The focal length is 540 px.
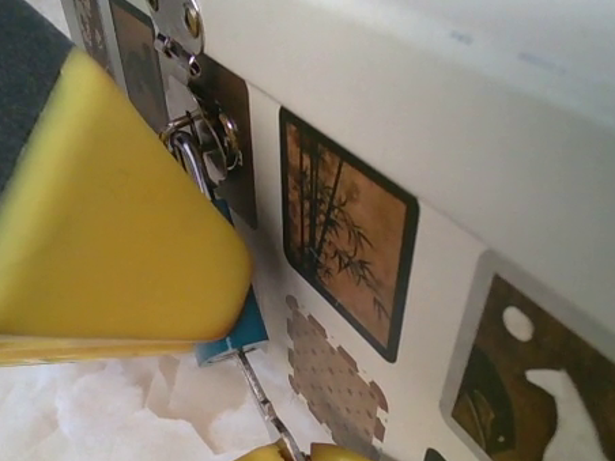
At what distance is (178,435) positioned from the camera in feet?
0.554

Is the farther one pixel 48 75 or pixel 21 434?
pixel 21 434

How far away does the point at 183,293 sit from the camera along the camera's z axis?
2.78 inches

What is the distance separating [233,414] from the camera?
0.170m

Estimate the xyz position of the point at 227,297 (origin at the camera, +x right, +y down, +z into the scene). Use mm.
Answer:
(-12, 10, 78)

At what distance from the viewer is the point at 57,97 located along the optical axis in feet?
0.193

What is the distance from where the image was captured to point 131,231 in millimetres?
63

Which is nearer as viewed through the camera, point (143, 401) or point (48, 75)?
point (48, 75)

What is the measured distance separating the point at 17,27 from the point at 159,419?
0.145 meters

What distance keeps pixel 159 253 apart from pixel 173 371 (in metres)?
0.132

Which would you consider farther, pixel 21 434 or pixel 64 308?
pixel 21 434

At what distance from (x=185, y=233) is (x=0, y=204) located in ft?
0.075

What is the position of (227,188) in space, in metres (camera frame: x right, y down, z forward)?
(-0.015, -0.008, 0.100)

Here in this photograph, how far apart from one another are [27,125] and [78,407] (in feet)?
0.521

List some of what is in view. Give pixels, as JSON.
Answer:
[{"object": "key", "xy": [266, 405]}]

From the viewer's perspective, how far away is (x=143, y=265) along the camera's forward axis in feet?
0.213

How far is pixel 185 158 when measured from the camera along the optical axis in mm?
103

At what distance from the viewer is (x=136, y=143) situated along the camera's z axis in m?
0.064
